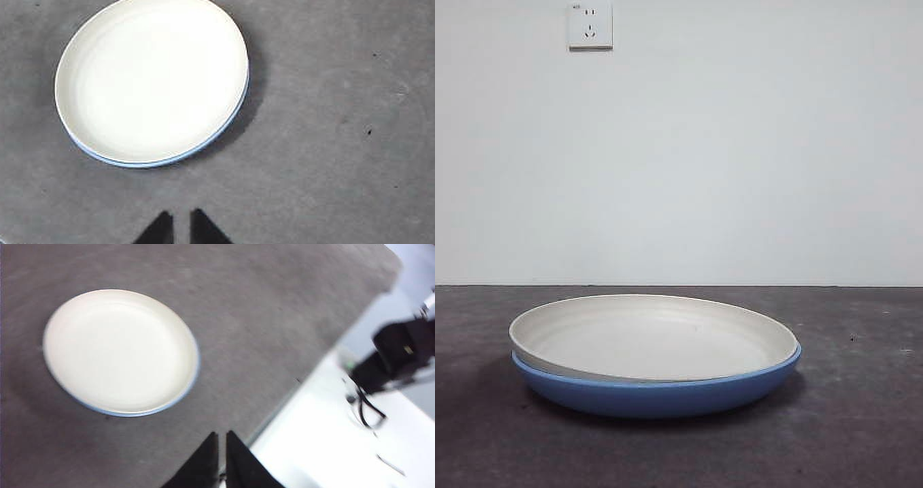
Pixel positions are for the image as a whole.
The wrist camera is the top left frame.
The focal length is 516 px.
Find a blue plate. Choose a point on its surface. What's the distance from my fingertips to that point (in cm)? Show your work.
Where the fingertips would meet: pixel (183, 227), depth ~ 12.3 cm
Blue plate: pixel (227, 117), depth ~ 48.0 cm
Forward = object depth - fingertip depth = 48.0 - 12.3 = 35.7 cm
Right of the fingertips ~ 4.4 cm
Down from the fingertips ~ -1.7 cm
Straight-line distance = sqrt(forward**2 + right**2 + down**2) = sqrt(35.7**2 + 4.4**2 + (-1.7)**2) = 36.0 cm
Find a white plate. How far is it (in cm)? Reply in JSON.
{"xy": [149, 73], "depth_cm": 54.9}
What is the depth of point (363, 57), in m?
0.513
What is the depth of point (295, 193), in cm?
45.5
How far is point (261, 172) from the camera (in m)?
0.473
